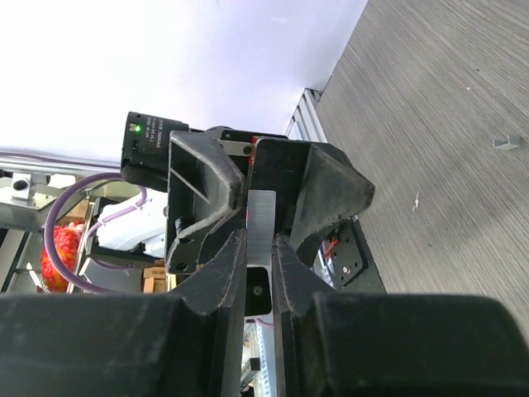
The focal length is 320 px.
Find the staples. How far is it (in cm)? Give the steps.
Location: (261, 217)
Edge pixels: (257, 263), (262, 190)
Size in the image = √((262 - 257)² + (263 - 190)²) = 73 px
Physical size ≈ 3.4 cm
Distance from the camera = focal length × physical size / size in the image = 320 × 3.4 / 73 = 14.9 cm
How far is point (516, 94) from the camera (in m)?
0.268
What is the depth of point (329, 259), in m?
0.529
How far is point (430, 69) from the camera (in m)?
0.359
